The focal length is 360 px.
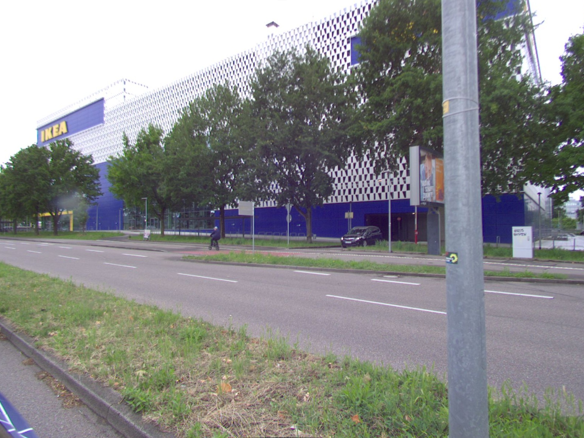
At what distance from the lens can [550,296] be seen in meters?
8.30

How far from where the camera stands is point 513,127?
19.1 metres

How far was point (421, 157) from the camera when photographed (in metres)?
18.0

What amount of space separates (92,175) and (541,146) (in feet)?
196

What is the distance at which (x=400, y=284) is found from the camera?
34.1ft

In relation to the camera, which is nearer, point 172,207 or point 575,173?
point 575,173

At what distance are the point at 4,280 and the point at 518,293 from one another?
12.5m

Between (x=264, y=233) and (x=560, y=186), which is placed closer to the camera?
(x=560, y=186)

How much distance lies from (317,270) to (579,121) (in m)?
15.8

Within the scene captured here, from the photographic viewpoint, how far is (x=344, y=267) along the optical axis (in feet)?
44.9

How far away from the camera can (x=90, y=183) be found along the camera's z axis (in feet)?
192

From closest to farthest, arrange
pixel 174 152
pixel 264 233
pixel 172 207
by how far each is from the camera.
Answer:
1. pixel 174 152
2. pixel 172 207
3. pixel 264 233

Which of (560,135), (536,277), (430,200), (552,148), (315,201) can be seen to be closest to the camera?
(536,277)

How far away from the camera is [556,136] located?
20.4 m

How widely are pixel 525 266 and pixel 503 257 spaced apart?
343cm

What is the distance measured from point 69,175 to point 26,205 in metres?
12.7

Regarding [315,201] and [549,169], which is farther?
[315,201]

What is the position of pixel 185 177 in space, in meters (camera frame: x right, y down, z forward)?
(-10.23, -3.87, 34.56)

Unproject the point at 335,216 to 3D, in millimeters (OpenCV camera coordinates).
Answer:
(5422, -345, 45479)

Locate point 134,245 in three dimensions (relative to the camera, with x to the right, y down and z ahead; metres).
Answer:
(-15.37, 2.48, 35.10)

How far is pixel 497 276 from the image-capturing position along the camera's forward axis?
11.6m

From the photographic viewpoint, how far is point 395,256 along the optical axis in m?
18.9

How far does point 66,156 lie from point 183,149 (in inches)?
1513
